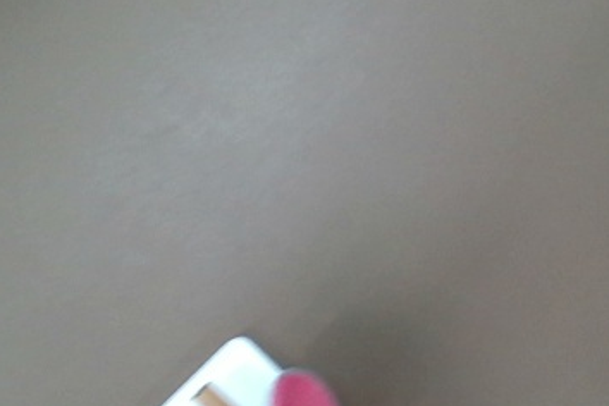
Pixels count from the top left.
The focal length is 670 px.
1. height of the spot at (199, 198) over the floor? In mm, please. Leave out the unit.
0
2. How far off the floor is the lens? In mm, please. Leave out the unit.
488
